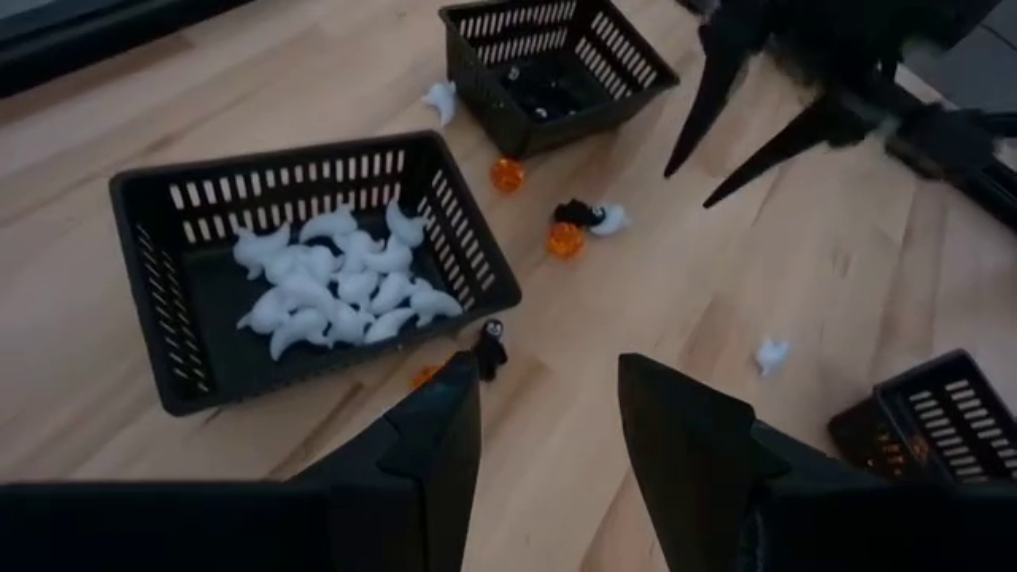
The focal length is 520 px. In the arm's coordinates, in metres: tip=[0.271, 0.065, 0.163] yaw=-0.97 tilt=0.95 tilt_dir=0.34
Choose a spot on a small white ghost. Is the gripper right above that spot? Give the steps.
Small white ghost: at (439, 97)
Where the gripper would land: (413, 507)
Offset right in the image ≈ -0.014 m (as if seen from straight overhead; perspective puts the point's pixel right of the landing spot)
Offset up in the image ≈ 0.270 m
Image right, in the arm's axes = (cos(yaw), sin(yaw)) = (cos(-0.97), sin(-0.97)) = (0.565, -0.825)
Image up, in the arm's axes = (-sin(yaw), cos(yaw)) = (0.825, 0.565)
Move = offset right × image right + offset up × image up = -0.014 × (0.565, -0.825) + 0.270 × (0.825, 0.565) = (0.215, 0.164) m
New position = tip + move = (0.271, 0.065) + (0.215, 0.164) = (0.486, 0.229) m
Length of the move = √(0.215² + 0.164²) = 0.270 m
Lined up (within 0.02 m)? 0.270 ≥ 0.02, so no
